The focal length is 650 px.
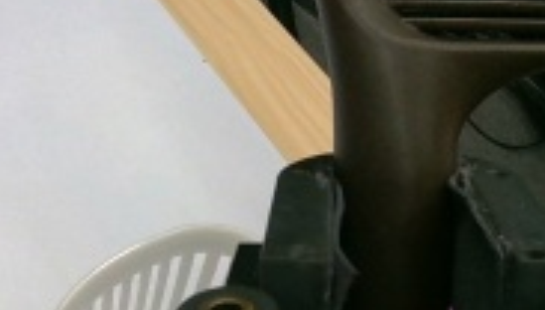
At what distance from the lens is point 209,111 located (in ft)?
1.251

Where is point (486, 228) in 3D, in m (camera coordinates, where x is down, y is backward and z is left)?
(0.009, -0.076, -0.026)

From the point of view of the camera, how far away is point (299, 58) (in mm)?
475

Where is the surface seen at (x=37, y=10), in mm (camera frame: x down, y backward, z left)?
(-84, -395, 136)

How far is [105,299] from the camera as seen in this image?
0.196m

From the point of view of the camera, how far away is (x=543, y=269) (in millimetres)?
68

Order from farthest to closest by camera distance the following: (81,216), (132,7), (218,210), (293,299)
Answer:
(132,7) → (218,210) → (81,216) → (293,299)

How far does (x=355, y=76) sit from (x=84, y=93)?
0.304m

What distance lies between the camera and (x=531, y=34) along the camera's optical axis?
0.081 meters

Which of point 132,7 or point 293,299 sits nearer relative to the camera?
point 293,299

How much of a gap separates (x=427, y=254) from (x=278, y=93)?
1.156 feet

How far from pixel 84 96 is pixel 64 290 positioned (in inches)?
4.69

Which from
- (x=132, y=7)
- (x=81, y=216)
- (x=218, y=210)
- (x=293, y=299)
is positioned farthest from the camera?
(x=132, y=7)

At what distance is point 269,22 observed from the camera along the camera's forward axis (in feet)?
1.616

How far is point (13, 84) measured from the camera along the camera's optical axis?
0.351 meters

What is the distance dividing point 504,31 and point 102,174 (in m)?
0.273

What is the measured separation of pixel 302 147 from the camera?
40.1 centimetres

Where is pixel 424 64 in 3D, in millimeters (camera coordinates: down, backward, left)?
(-11, -77, -18)

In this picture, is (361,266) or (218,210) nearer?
(361,266)

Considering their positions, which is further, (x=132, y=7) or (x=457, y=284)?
(x=132, y=7)

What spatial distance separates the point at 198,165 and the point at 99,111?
0.060 m

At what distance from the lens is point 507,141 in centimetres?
161.0

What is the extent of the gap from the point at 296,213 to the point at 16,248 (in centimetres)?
23.7
